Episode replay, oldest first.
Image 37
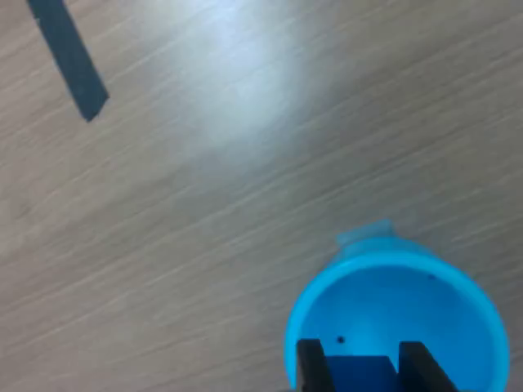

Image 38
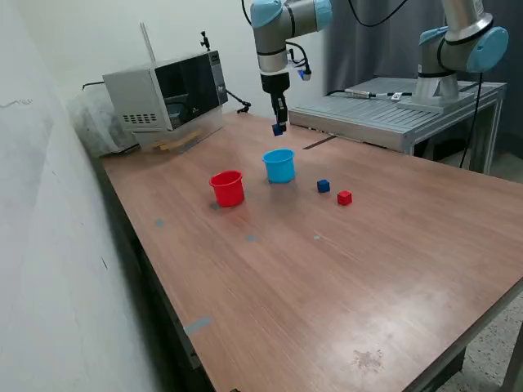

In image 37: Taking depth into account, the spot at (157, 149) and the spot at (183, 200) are 1.4 inches apart.
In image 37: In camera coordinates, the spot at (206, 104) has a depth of 12.2 inches.
